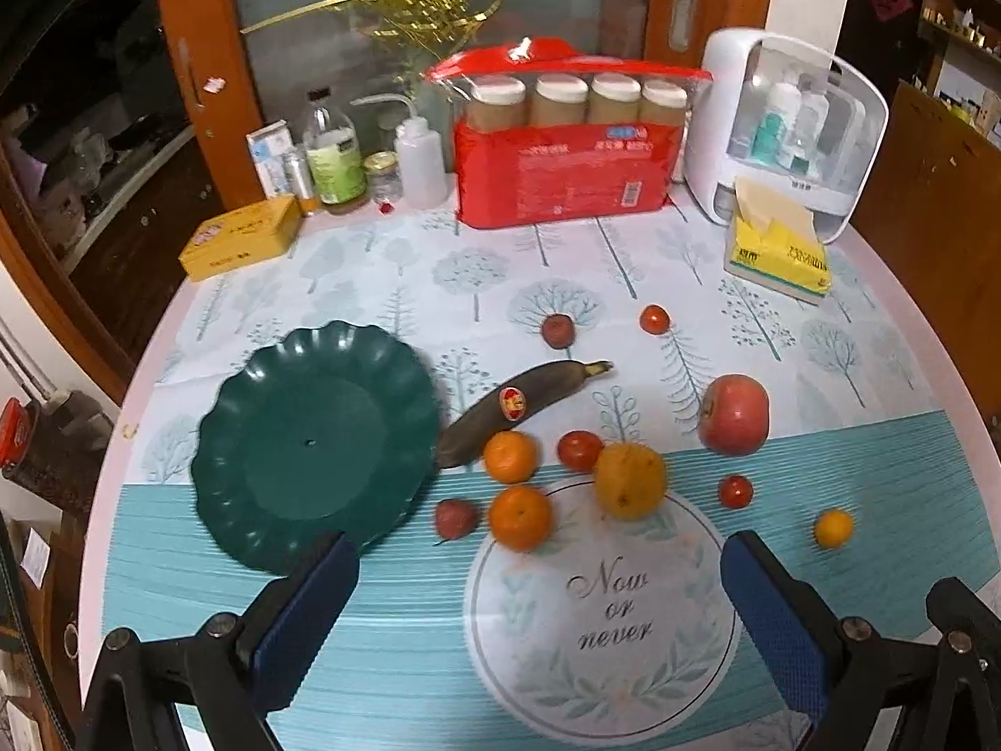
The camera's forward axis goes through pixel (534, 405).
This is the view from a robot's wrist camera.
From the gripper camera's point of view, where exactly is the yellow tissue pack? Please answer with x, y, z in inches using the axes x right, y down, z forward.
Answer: (11.4, -7.4, 16.8)
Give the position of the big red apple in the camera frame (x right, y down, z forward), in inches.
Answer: (5.9, 0.1, 11.8)
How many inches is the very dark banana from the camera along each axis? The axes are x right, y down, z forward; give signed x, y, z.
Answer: (-0.5, -0.3, 13.2)
